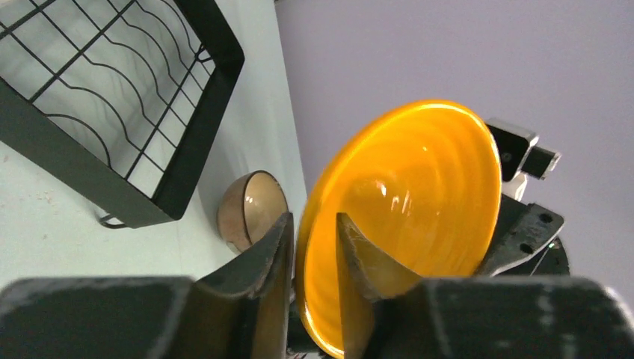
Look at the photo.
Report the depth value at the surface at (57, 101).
Approx. 25.2 cm.
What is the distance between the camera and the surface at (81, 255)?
Approx. 26.7 cm.
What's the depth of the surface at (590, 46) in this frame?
Approx. 65.1 cm.
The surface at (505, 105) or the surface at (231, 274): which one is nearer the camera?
The surface at (231, 274).
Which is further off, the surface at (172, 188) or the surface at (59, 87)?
The surface at (172, 188).
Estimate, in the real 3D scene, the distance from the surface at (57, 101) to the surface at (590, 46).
Approx. 88.6 cm.
